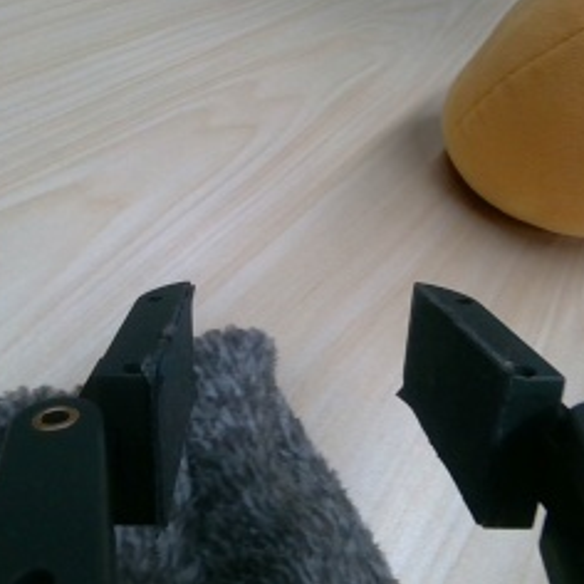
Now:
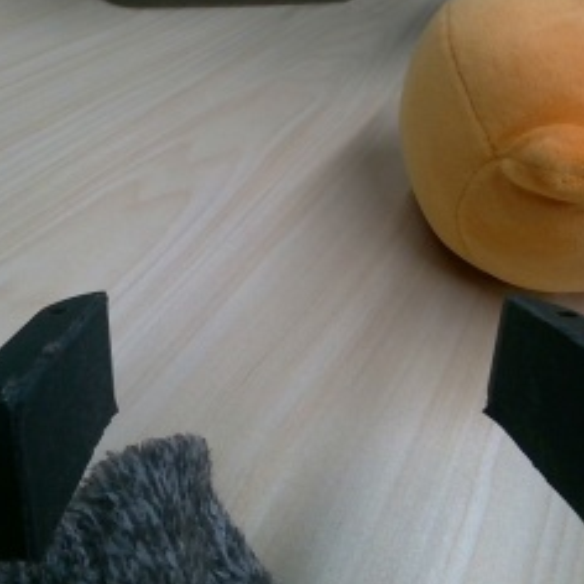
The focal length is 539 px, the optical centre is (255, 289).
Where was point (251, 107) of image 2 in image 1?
[316, 57]
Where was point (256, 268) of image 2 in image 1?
[316, 203]
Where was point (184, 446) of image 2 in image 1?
[258, 339]
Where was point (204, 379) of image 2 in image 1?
[265, 293]
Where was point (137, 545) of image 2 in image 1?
[223, 409]
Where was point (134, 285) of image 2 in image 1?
[203, 201]
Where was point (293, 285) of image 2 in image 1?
[349, 224]
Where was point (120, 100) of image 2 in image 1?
[192, 30]
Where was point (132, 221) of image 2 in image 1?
[202, 143]
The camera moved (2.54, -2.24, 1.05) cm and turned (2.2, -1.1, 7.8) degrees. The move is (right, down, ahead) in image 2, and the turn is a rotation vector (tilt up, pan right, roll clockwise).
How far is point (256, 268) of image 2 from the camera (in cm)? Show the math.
Match in image 1: (316, 203)
Lens distortion: small
Corrected for the turn = (316, 203) rotated by (-2.2, 1.1, -7.8) degrees = (315, 216)
Parallax in x = 315 - 256 = 59 px
Pixels from centre = 315 - 255 = 60 px
Depth = (focal length * move right - pixels from centre * move ahead) / parallax = (539 * 2.54 - 60 * 1.05) / 59 = (1369.06 - 63) / 59 = 1306.06 / 59 = 22.1 cm
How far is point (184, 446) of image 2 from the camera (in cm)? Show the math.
Match in image 1: (258, 339)
Lens distortion: small
Corrected for the turn = (258, 339) rotated by (-2.2, 1.1, -7.8) degrees = (277, 358)
Parallax in x = 277 - 184 = 93 px
Pixels from centre = 277 - 255 = 22 px
Depth = (focal length * move right - pixels from centre * move ahead) / parallax = (539 * 2.54 - 22 * 1.05) / 93 = (1369.06 - 23.1) / 93 = 1345.96 / 93 = 14.5 cm
